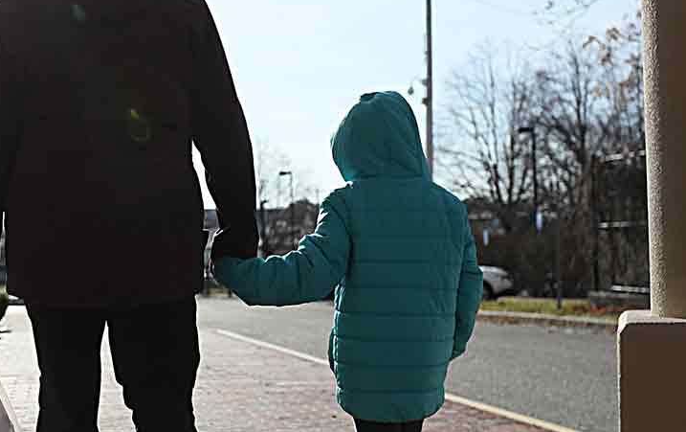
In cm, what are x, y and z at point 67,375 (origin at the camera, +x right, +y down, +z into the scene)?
(-75, 44, 356)

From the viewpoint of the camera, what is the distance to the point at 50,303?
11.0 feet

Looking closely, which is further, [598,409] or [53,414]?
[598,409]

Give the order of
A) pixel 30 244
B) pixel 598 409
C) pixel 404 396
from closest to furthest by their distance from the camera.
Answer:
1. pixel 30 244
2. pixel 404 396
3. pixel 598 409

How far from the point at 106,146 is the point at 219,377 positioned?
10.2 m

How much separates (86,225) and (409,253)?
1135 millimetres

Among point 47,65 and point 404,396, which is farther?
point 404,396

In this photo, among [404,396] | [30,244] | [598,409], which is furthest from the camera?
[598,409]

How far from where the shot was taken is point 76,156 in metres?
3.33

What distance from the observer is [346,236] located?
160 inches

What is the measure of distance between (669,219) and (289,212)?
2811 inches

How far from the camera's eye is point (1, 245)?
12.7ft

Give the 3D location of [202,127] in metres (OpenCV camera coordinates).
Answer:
(-0.38, -0.24, 3.60)

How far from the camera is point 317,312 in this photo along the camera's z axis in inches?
1373

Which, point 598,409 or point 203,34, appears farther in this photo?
point 598,409

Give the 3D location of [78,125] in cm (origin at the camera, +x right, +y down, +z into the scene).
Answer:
(-68, -23, 335)

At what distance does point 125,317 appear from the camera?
3.41 metres

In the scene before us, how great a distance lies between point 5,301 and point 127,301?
2576 centimetres

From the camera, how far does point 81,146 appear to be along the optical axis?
333cm

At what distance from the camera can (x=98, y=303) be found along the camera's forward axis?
332cm

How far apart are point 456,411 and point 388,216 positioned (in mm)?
6269

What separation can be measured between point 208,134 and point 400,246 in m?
0.78

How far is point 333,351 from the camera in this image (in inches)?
165
